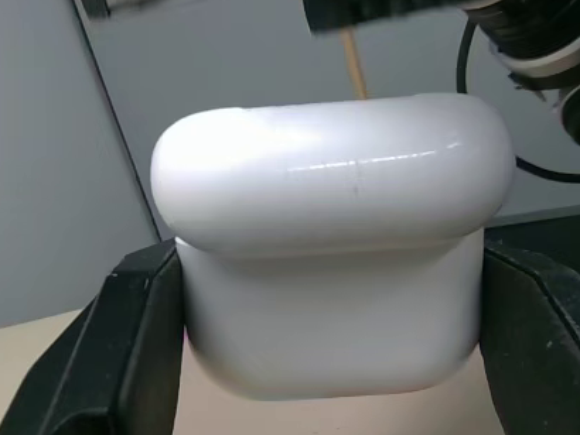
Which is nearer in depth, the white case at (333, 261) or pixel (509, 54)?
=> the white case at (333, 261)
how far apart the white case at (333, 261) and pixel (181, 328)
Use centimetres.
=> 2.9 cm
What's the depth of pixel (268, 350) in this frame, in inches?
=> 3.5 in
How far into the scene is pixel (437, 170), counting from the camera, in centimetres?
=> 7.3 cm
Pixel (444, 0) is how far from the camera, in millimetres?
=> 97 mm
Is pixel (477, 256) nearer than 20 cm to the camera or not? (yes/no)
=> yes
